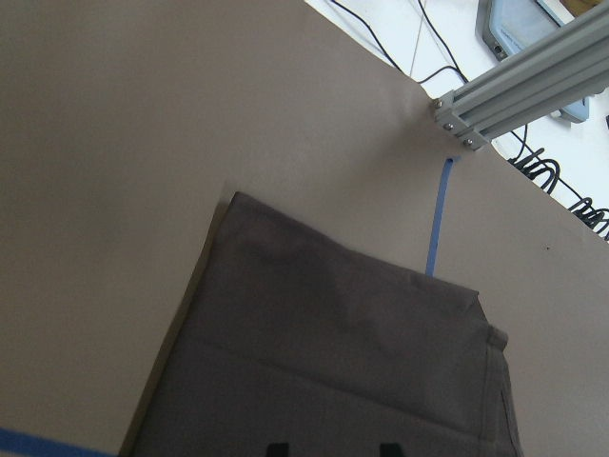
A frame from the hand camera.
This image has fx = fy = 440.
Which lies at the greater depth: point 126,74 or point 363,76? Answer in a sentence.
Of the two, point 126,74 and point 363,76, the farther is point 363,76.
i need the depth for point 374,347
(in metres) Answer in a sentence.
Point 374,347 has a depth from the camera of 0.358 meters.
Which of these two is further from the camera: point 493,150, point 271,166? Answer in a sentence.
Between point 493,150 and point 271,166, the object deeper in the scene is point 493,150.
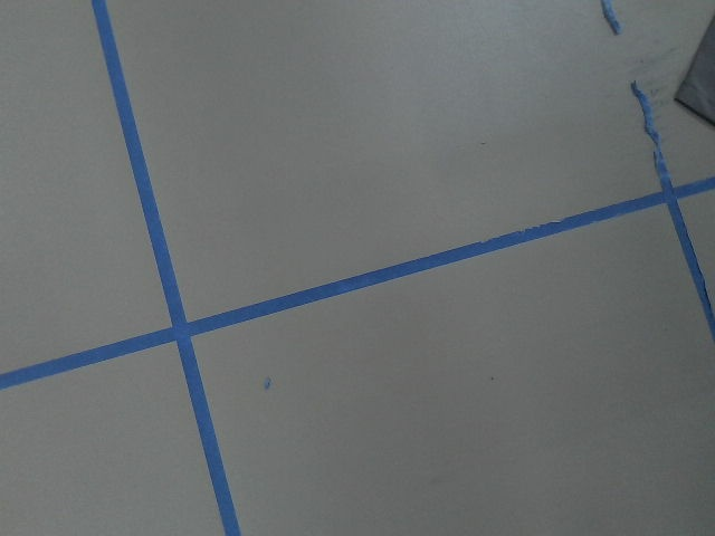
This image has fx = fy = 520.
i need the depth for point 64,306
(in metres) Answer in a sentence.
Point 64,306 has a depth from the camera of 0.365 meters.
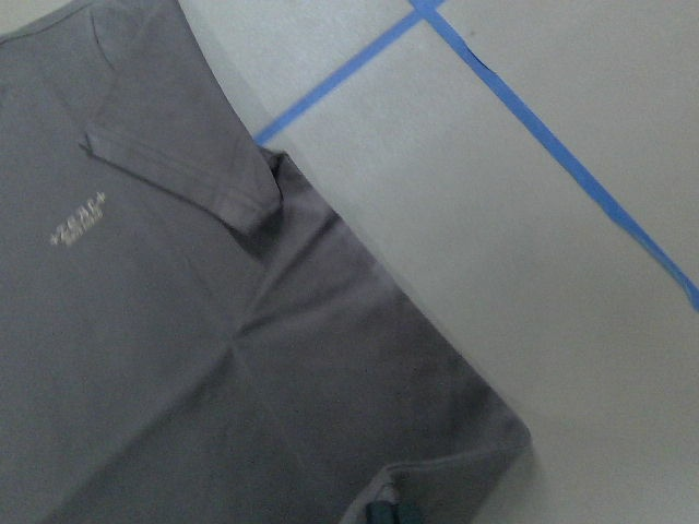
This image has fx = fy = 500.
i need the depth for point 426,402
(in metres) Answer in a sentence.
Point 426,402 has a depth from the camera of 0.305 meters.
